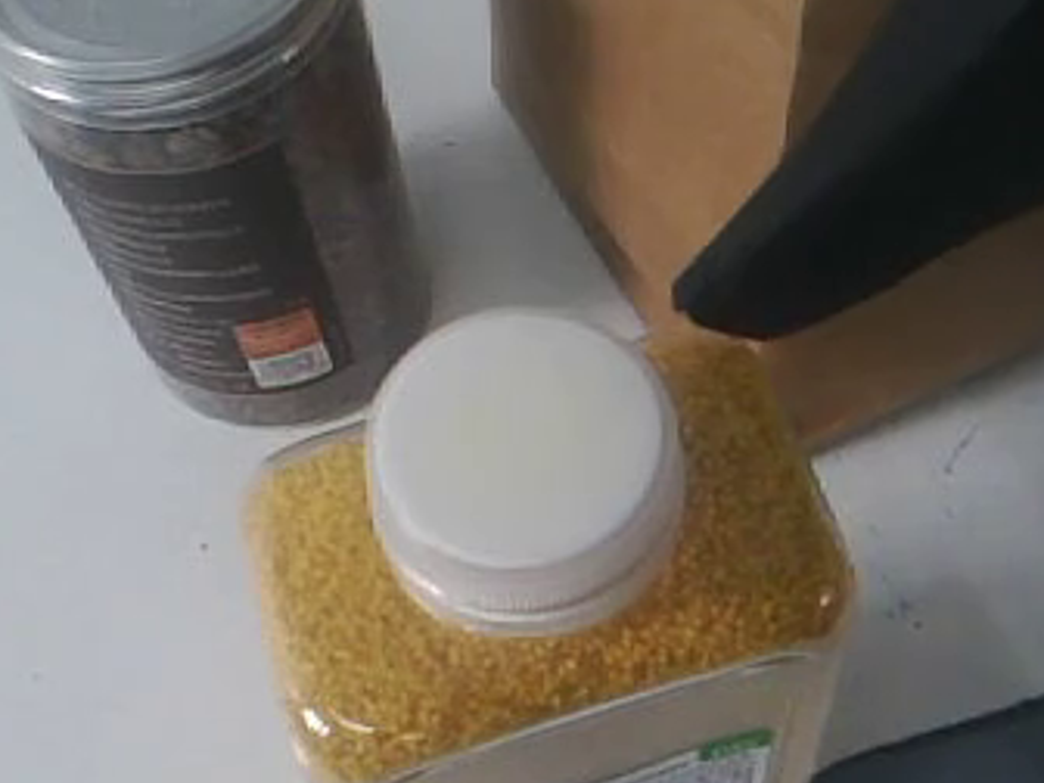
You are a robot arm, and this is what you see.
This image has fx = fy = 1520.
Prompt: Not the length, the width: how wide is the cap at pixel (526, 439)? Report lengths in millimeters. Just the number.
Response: 38

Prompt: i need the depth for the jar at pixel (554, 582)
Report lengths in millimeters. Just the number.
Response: 180

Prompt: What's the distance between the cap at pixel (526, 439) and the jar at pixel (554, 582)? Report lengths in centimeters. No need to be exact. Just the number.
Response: 2

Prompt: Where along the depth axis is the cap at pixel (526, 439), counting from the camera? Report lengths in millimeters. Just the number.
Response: 186

